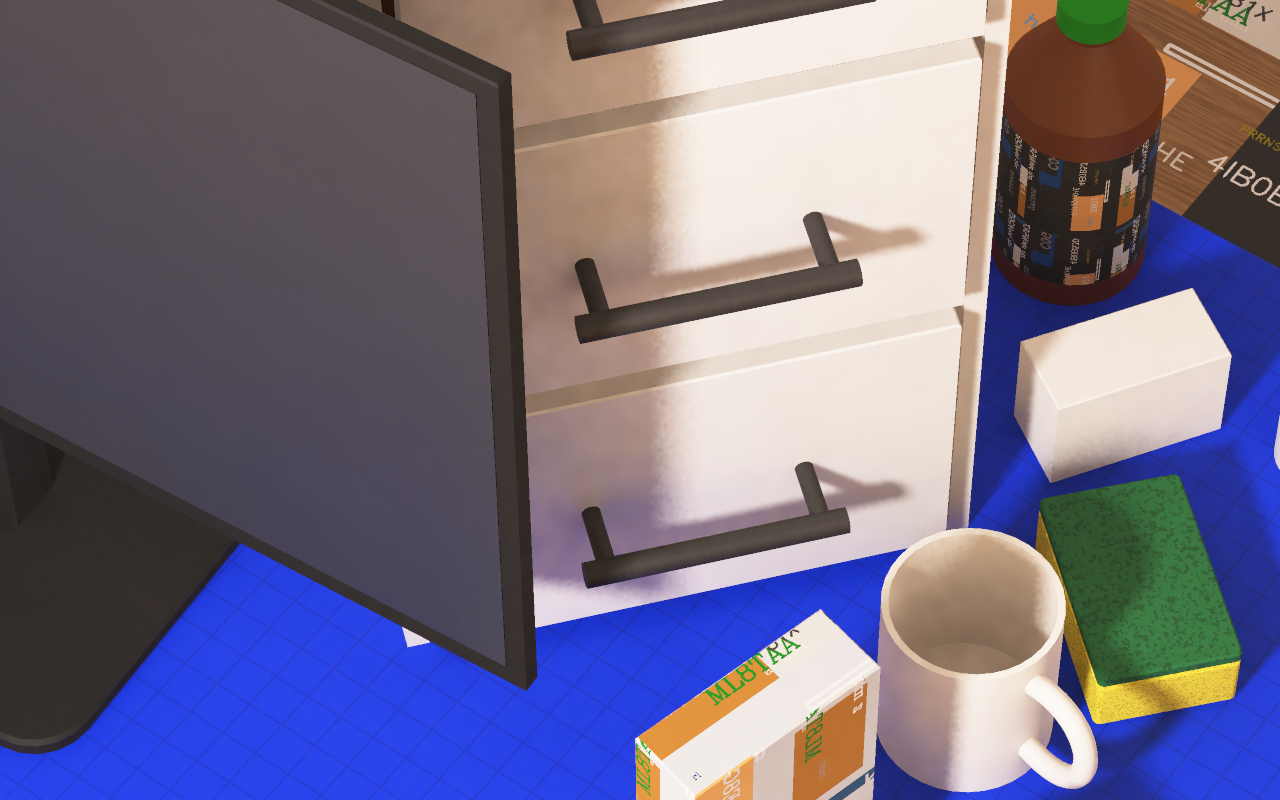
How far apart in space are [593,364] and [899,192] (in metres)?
0.140

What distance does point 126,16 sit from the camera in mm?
1680

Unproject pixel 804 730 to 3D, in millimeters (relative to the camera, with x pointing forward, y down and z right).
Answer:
(1793, 124, 62)

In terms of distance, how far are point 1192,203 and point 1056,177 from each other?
1058mm

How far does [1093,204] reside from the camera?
81.34 inches

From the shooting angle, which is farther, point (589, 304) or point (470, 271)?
point (589, 304)

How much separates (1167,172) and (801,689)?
4.499ft

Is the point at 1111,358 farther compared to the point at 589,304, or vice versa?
the point at 1111,358

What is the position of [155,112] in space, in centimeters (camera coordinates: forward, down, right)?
(171.6, -10.3, -17.4)

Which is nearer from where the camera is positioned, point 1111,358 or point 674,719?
point 674,719

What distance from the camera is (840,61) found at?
5.787ft

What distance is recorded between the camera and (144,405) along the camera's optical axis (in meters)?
1.880

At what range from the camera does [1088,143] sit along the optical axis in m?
2.033

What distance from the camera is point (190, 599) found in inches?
79.71

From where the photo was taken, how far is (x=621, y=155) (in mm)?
1775

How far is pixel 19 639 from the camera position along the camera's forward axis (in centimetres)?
200.7

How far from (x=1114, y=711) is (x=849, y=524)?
142 mm

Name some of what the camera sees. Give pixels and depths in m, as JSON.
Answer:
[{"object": "mug", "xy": [976, 630], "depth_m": 2.002}, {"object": "bottle", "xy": [1077, 154], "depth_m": 2.039}]
